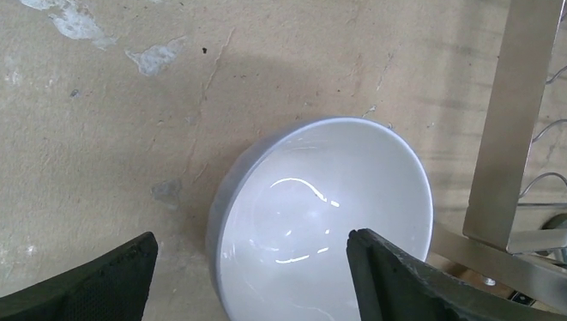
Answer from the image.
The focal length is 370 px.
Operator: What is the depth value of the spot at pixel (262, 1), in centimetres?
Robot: The distance from the camera to the spot at pixel (262, 1) is 20.2 cm.
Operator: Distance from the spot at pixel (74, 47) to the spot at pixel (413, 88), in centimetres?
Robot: The real-world distance between the spot at pixel (413, 88) and the spot at pixel (74, 47) is approximately 20.5 cm.
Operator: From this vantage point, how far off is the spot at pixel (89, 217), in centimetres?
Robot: The range from the camera to the spot at pixel (89, 217) is 18.3 cm.
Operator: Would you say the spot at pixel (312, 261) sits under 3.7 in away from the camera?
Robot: nope
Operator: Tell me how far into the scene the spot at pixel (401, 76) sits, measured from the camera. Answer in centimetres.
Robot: The distance from the camera to the spot at pixel (401, 76) is 25.0 cm.
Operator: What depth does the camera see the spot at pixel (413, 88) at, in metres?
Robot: Looking through the camera, the spot at pixel (413, 88) is about 0.256 m away.
